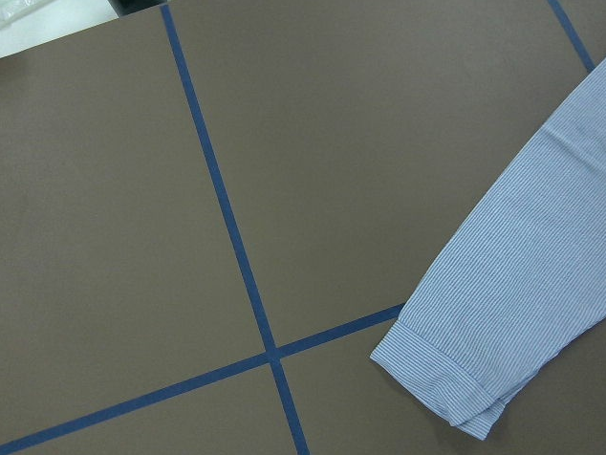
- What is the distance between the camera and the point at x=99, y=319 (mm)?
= 422
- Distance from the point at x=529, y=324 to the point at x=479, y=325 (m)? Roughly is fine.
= 0.04
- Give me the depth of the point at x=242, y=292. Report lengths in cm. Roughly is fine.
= 42
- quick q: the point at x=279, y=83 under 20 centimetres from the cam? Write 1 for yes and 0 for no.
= 0
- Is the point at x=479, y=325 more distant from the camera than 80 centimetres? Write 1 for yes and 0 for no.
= 0
